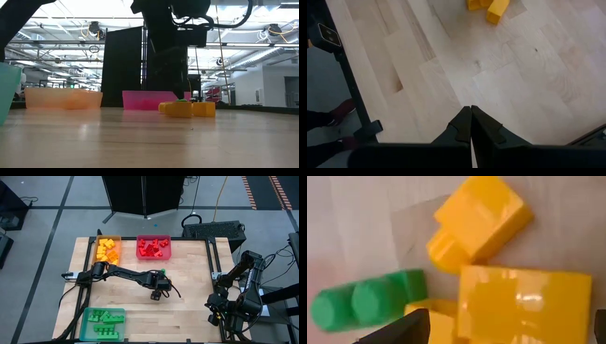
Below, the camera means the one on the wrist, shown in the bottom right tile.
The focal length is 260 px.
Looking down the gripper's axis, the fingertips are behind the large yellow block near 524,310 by 0.5 in.
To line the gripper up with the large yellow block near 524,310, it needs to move 0.2 in to the right.
